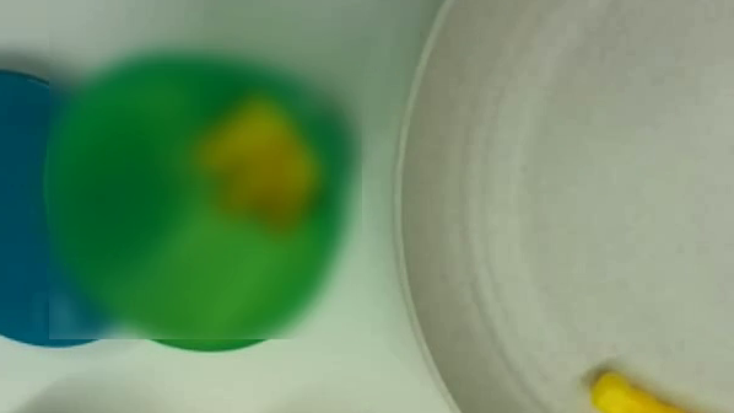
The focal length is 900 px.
1. What's the minimum gripper opening that fits around the green cup? Answer in inches.
3.0 inches
